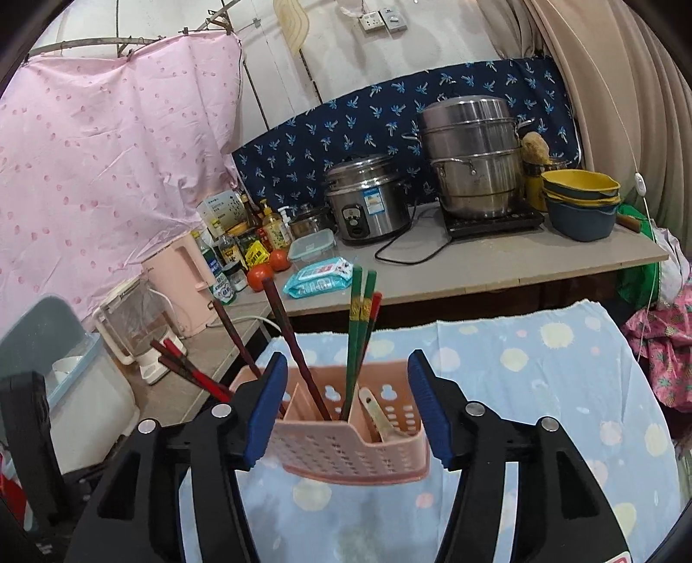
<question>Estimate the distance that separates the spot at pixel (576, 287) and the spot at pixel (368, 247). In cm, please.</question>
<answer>63.9 cm</answer>
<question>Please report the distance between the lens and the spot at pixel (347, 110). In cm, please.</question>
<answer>84.7 cm</answer>
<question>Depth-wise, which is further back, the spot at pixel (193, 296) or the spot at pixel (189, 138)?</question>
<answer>the spot at pixel (189, 138)</answer>
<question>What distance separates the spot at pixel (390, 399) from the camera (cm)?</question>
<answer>25.0 cm</answer>
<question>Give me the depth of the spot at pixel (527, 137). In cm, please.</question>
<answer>56.7 cm</answer>
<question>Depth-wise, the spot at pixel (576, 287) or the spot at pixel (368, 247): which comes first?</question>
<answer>the spot at pixel (576, 287)</answer>
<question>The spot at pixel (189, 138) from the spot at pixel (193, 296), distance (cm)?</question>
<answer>67.7 cm</answer>
